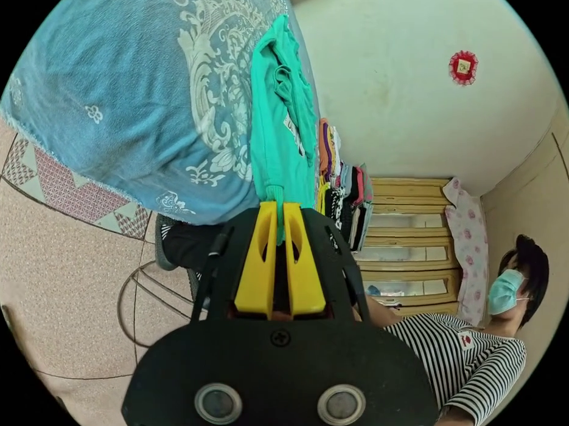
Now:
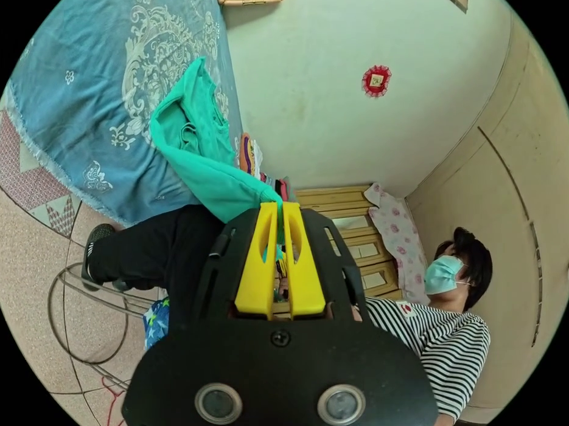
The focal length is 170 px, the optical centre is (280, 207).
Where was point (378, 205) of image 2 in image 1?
[456, 204]
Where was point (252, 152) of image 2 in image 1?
[332, 140]
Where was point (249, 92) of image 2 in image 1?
[326, 74]
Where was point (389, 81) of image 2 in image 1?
[476, 69]
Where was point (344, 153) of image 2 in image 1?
[427, 143]
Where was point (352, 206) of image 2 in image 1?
[429, 202]
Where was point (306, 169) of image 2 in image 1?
[385, 157]
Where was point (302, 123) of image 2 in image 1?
[385, 109]
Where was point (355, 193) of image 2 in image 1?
[434, 187]
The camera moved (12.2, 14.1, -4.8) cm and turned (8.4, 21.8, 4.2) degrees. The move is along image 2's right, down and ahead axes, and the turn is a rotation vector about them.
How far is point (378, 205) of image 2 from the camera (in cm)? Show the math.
Same point in image 1: (456, 204)
Lens distortion: too large to triangulate
Depth ≈ 251.9 cm
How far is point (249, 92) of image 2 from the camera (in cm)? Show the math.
Same point in image 1: (326, 74)
Lens distortion: too large to triangulate
Depth ≈ 128.6 cm
